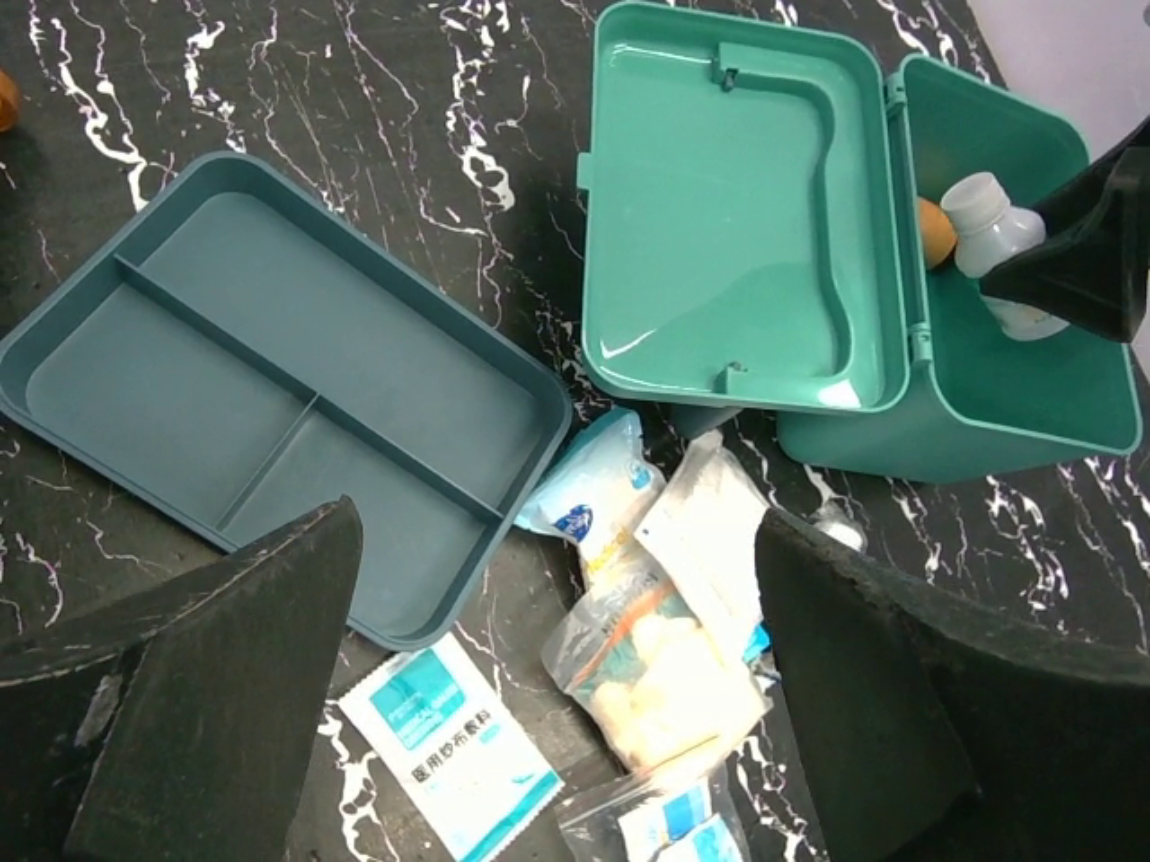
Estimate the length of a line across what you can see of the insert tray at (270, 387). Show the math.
Real size ≈ 21.4 cm
Opposite edges: (88, 261), (513, 523)
Size in the image = sqrt((513 - 88)^2 + (523 - 261)^2) = 499 px
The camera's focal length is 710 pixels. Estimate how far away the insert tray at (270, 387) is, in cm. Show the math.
Distance = focal length * real size / size in the image = 710 * 21.4 / 499 = 30.4 cm
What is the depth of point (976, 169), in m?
0.471
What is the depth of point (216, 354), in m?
0.328
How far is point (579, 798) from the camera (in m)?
0.327
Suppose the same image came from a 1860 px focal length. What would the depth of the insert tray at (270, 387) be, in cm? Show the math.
Distance = focal length * real size / size in the image = 1860 * 21.4 / 499 = 79.8 cm
